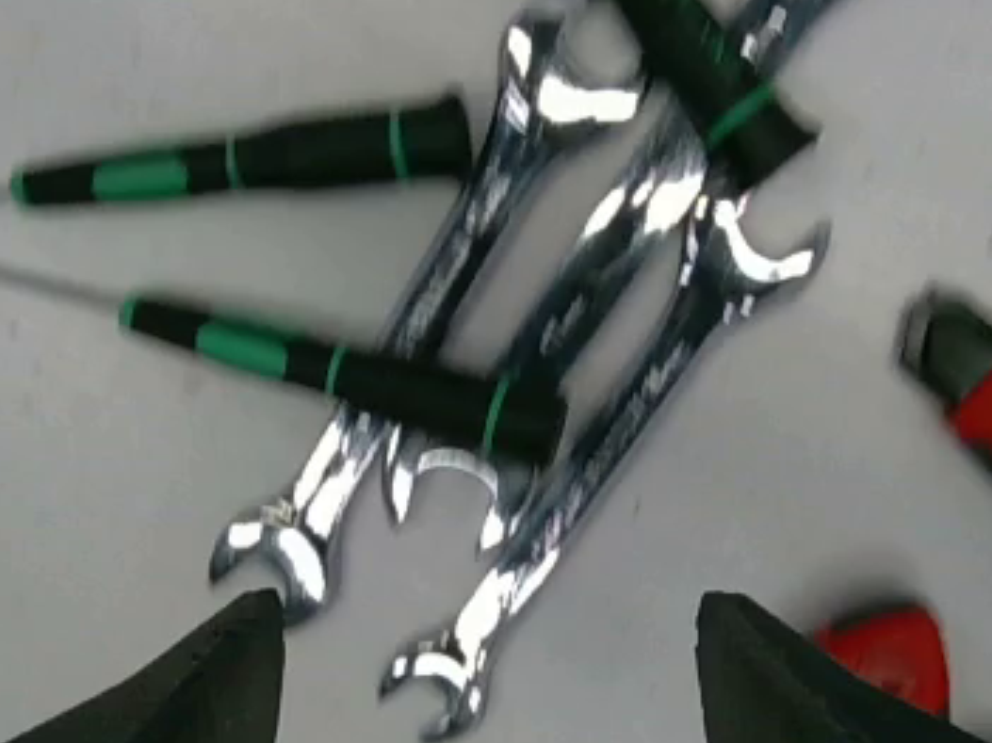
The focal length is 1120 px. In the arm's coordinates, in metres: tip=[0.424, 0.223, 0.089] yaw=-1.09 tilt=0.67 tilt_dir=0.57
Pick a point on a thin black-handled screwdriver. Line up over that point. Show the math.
Thin black-handled screwdriver: pixel (501, 416)
Going straight down, the gripper lands at: (520, 473)
Gap right in the picture ≈ -0.003 m
Gap up in the picture ≈ 0.015 m
Picture right, in the arm's axes = (cos(yaw), sin(yaw)) = (cos(-1.09), sin(-1.09)) = (0.462, -0.887)
Picture up, in the arm's axes = (-sin(yaw), cos(yaw)) = (0.887, 0.462)
Move = gap right · picture right + gap up · picture up = -0.003 · (0.462, -0.887) + 0.015 · (0.887, 0.462) = (0.012, 0.010) m
New position = tip + move = (0.424, 0.223) + (0.012, 0.010) = (0.436, 0.233) m
Length of the move = √(0.012² + 0.010²) = 0.016 m
Lined up to begin with (within 0.02 m)? 0.016 < 0.02, so yes
